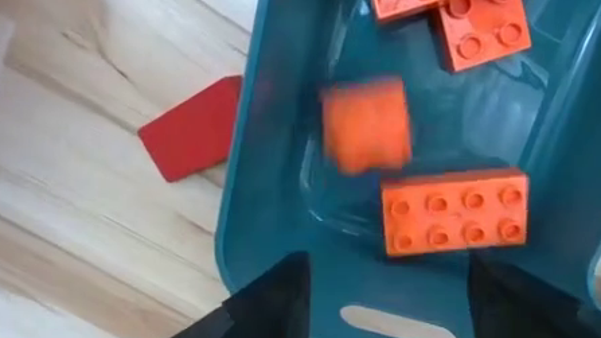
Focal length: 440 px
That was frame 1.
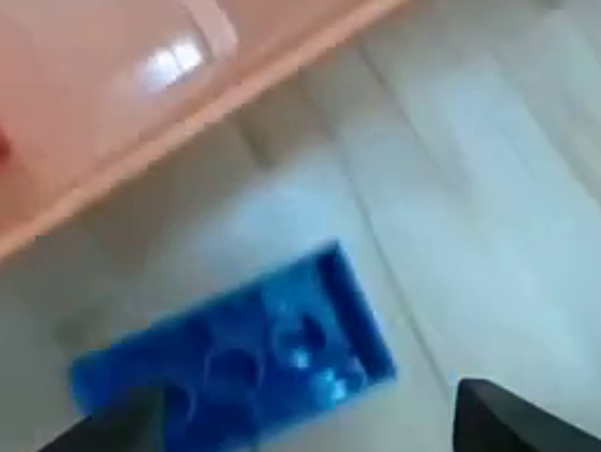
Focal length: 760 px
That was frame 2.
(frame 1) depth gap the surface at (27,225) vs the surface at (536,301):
170 millimeters
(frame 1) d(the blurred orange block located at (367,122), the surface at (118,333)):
188 millimeters
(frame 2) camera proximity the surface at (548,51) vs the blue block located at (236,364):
the blue block located at (236,364)
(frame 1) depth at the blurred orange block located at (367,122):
172 millimeters
